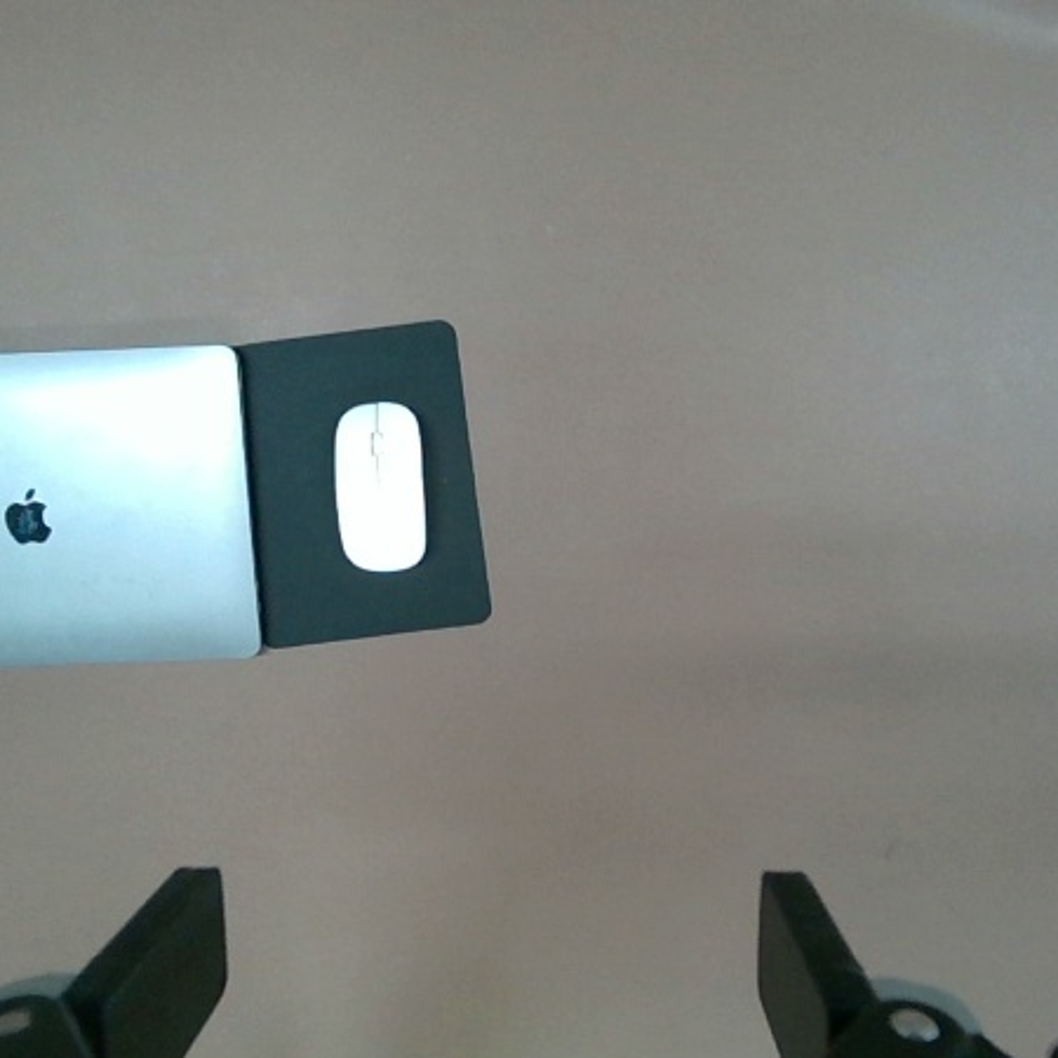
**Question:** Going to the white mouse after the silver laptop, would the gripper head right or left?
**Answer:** Right.

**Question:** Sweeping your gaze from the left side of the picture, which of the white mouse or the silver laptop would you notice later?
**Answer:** The white mouse.

